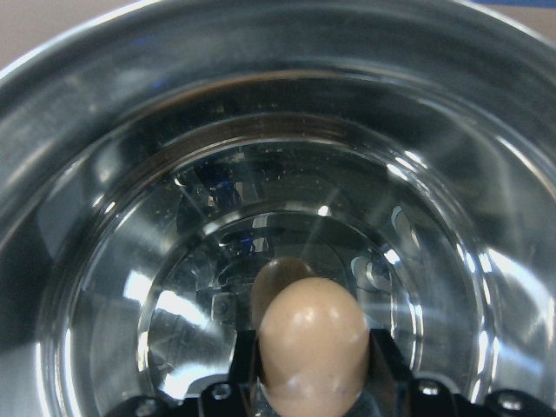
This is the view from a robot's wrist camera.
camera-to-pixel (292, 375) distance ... 5.3 in
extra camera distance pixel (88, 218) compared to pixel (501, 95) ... 0.9 in
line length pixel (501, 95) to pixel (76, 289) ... 6.2 in
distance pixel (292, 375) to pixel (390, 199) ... 3.5 in
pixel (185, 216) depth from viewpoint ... 6.9 in
